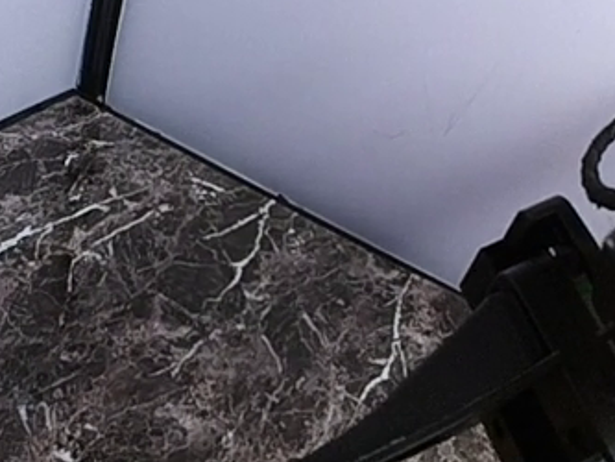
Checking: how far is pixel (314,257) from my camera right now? ~65.4cm
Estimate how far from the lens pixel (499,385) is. ~13.5cm
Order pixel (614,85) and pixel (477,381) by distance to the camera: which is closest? pixel (477,381)
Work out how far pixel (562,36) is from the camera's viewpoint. ~57.5cm
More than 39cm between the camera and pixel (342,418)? yes
